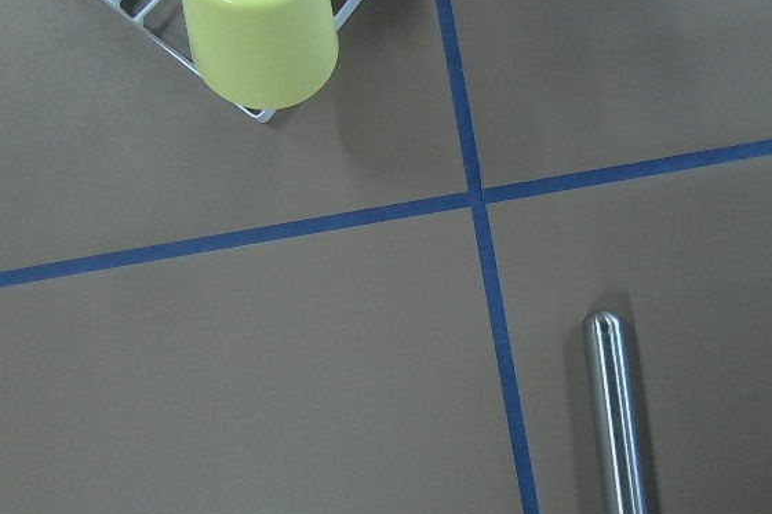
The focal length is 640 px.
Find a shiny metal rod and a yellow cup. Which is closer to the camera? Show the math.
Shiny metal rod: at (604, 338), depth ≈ 38.5 cm
Yellow cup: at (258, 17), depth ≈ 26.8 cm
Comparison: 26.8 < 38.5
Closer to the camera: yellow cup
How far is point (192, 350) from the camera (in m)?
0.410
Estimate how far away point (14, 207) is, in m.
0.419
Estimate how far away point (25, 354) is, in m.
0.415
